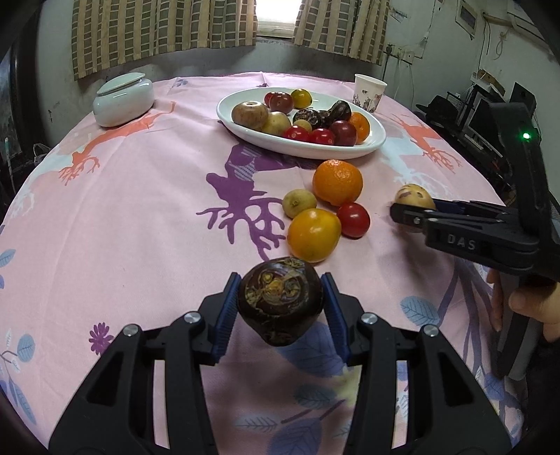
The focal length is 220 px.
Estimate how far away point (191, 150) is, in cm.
24.0
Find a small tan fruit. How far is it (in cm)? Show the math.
Position in the image: (296, 201)
Edge pixels: (283, 209), (313, 194)
Apparent size = sqrt((313 - 283)^2 + (209 - 194)^2) = 34 px
Real size: about 2.7 cm
Depth = focal length * real size / apparent size = 220 * 2.7 / 34 = 17.5 cm
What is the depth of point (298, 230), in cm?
14.3
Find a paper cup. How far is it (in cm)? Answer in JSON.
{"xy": [368, 89], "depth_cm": 34.9}
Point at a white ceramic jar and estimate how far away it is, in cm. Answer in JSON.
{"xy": [125, 98], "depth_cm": 26.6}
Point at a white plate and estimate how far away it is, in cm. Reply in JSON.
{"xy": [310, 149], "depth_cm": 21.1}
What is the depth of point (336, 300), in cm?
9.0
